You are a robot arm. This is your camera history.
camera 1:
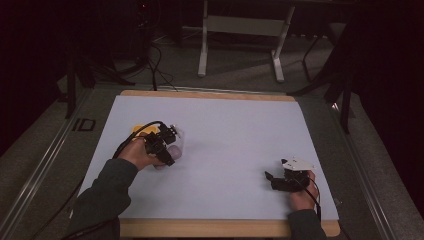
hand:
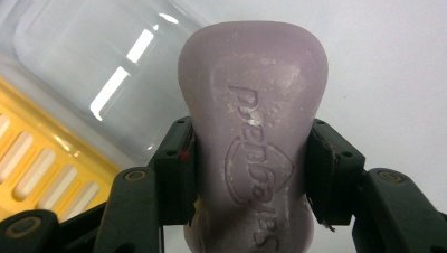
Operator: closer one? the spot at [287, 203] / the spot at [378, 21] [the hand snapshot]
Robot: Closer: the spot at [287, 203]
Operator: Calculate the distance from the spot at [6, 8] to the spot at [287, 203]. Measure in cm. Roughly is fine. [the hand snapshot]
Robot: My estimate is 20 centimetres.
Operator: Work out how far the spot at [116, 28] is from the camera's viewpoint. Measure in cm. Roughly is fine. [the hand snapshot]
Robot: Roughly 16 centimetres from the viewpoint.
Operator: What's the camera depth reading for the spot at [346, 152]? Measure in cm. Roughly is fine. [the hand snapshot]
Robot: Its depth is about 7 centimetres.
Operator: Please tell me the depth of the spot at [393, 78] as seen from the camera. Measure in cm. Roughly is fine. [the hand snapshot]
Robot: 16 centimetres, roughly.
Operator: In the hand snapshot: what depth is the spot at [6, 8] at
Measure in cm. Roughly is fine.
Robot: Maybe 16 centimetres.
